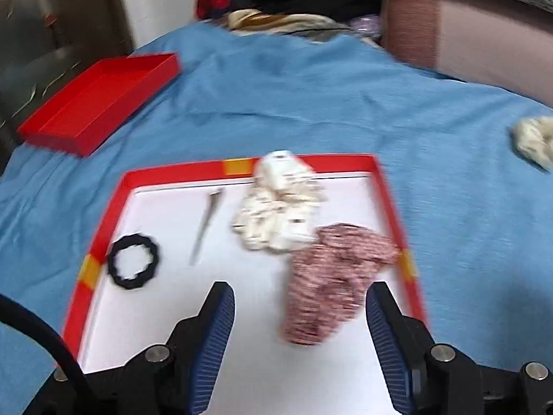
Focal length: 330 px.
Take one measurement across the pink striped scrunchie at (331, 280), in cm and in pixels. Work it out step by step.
Actual span ≈ 9.8 cm
Edges: (284, 338), (364, 228)
Span in pixels = √((364 - 284)² + (338 - 228)²) = 136 px
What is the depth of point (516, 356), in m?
0.200
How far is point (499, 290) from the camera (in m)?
0.242
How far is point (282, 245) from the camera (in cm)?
24.5
